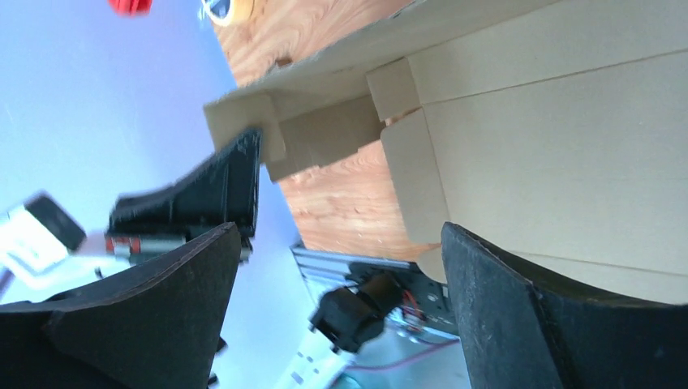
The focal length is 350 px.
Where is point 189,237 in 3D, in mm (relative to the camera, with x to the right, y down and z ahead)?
(-110, 33, 254)

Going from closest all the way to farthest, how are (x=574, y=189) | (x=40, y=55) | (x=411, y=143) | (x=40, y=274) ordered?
(x=40, y=274)
(x=574, y=189)
(x=411, y=143)
(x=40, y=55)

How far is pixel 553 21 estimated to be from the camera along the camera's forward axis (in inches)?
11.09

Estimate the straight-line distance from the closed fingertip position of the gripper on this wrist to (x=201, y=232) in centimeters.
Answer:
14.9

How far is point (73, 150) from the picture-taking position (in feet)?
1.87

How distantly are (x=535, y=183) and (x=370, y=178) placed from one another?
0.760 ft

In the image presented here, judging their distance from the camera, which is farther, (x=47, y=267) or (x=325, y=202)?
(x=325, y=202)

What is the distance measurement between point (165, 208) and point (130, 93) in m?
0.49

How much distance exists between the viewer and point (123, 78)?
2.029ft

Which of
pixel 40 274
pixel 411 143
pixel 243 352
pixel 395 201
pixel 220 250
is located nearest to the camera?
pixel 220 250

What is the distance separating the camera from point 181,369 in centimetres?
9.9

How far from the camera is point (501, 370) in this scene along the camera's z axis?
0.313 feet

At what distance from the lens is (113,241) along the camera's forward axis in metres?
0.23

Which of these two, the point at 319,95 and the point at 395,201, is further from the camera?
the point at 395,201

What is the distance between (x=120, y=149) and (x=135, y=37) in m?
0.21

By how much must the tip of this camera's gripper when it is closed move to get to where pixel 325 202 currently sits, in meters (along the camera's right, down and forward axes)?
(-0.021, 0.000, 0.483)

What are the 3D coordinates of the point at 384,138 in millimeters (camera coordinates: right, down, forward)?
(59, -73, 465)

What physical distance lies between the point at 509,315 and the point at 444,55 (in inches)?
12.90

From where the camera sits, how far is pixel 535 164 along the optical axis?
13.34 inches

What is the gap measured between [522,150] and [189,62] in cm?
62.7

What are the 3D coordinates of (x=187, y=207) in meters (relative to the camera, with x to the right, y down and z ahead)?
(-0.115, 0.012, 0.262)

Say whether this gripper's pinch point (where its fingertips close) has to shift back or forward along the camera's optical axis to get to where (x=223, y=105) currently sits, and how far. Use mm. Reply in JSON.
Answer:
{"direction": "forward", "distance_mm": 115}

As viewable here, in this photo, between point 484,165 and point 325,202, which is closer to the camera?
point 484,165

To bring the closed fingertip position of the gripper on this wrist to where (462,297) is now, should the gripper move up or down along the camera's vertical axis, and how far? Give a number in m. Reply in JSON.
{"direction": "down", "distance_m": 0.020}

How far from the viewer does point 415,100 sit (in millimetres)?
408

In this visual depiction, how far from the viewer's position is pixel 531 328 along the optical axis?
8.0 cm

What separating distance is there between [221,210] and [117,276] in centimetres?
18.3
